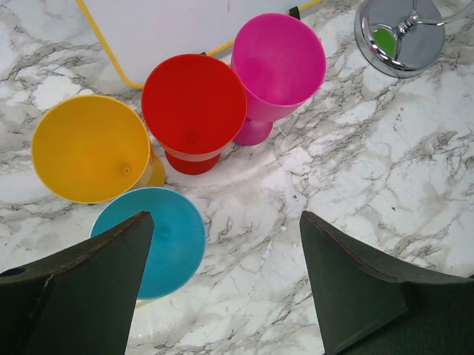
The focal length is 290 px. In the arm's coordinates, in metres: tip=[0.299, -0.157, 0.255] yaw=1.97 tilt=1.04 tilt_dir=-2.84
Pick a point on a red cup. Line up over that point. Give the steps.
Red cup: pixel (193, 95)
Going straight down, the gripper lands at: (205, 224)
Error right in the picture ≈ -0.019 m
Error up in the picture ≈ 0.121 m
Picture right, in the arm's axes = (cos(yaw), sin(yaw)) = (cos(1.97), sin(1.97)) = (-0.389, 0.921)
Picture up, in the arm's axes = (-sin(yaw), cos(yaw)) = (-0.921, -0.389)
Move = error right * picture right + error up * picture up = -0.019 * (-0.389, 0.921) + 0.121 * (-0.921, -0.389) = (-0.104, -0.065) m
Target = tip + move = (0.299, -0.157) + (-0.104, -0.065) = (0.195, -0.222) m
Length of the move = sqrt((-0.104)^2 + (-0.065)^2) = 0.123 m
Already lined up (within 0.02 m)? 0.123 >= 0.02, so no
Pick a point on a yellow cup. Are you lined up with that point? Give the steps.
Yellow cup: pixel (92, 154)
Going straight down, the gripper lands at: (205, 224)
Error right in the picture ≈ -0.111 m
Error up in the picture ≈ 0.063 m
Picture right, in the arm's axes = (cos(yaw), sin(yaw)) = (cos(1.97), sin(1.97)) = (-0.389, 0.921)
Picture up, in the arm's axes = (-sin(yaw), cos(yaw)) = (-0.921, -0.389)
Move = error right * picture right + error up * picture up = -0.111 * (-0.389, 0.921) + 0.063 * (-0.921, -0.389) = (-0.015, -0.127) m
Target = tip + move = (0.299, -0.157) + (-0.015, -0.127) = (0.284, -0.284) m
Length of the move = sqrt((-0.015)^2 + (-0.127)^2) = 0.128 m
Lined up (within 0.02 m)? 0.128 >= 0.02, so no
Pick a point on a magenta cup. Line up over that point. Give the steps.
Magenta cup: pixel (278, 58)
Going straight down, the gripper lands at: (205, 224)
Error right in the picture ≈ 0.067 m
Error up in the picture ≈ 0.167 m
Picture right, in the arm's axes = (cos(yaw), sin(yaw)) = (cos(1.97), sin(1.97)) = (-0.389, 0.921)
Picture up, in the arm's axes = (-sin(yaw), cos(yaw)) = (-0.921, -0.389)
Move = error right * picture right + error up * picture up = 0.067 * (-0.389, 0.921) + 0.167 * (-0.921, -0.389) = (-0.180, -0.003) m
Target = tip + move = (0.299, -0.157) + (-0.180, -0.003) = (0.119, -0.160) m
Length of the move = sqrt((-0.180)^2 + (-0.003)^2) = 0.180 m
Already lined up (within 0.02 m)? 0.180 >= 0.02, so no
